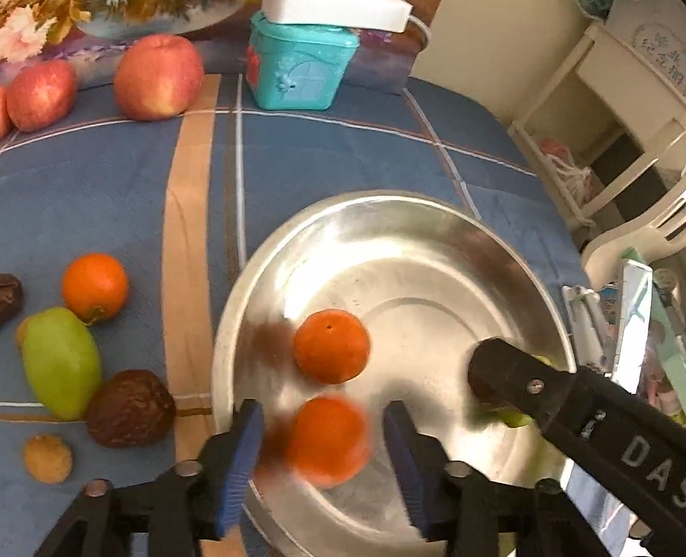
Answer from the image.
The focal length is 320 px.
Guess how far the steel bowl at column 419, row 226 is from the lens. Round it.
0.20 m.

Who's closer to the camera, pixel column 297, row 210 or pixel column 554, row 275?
Pixel column 297, row 210.

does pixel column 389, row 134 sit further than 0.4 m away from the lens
No.

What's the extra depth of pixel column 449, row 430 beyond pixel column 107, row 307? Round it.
0.05 m.

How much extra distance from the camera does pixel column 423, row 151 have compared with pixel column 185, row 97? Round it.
0.09 m.

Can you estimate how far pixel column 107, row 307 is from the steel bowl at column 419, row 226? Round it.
0.18 m.

